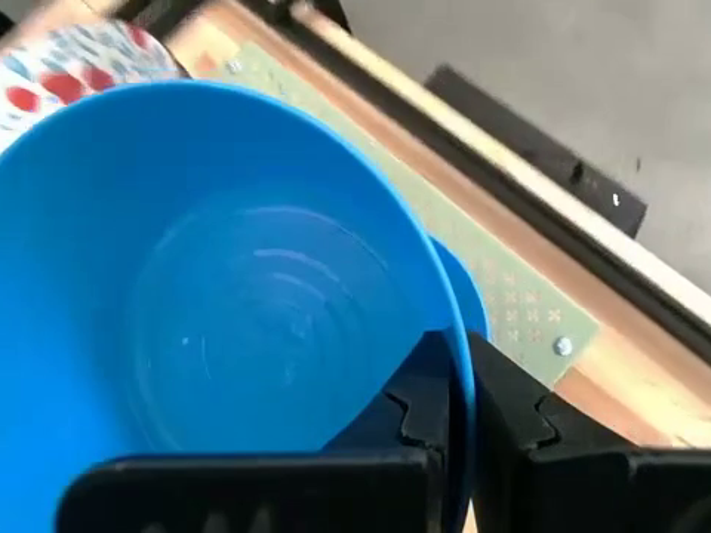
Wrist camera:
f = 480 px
What's the straight distance from the spot at [499, 502] over to the spot at [624, 230] in mm?
Approximately 751mm
What's the straight distance from the spot at [621, 129] over to the spot at [551, 342] in mm?
Approximately 1212mm
For this image, determine the depth of the spot at [499, 502]. In mm, please.
Approximately 67mm
So how far away from us is the spot at [621, 129] in this picture in mm?
Approximately 1214mm
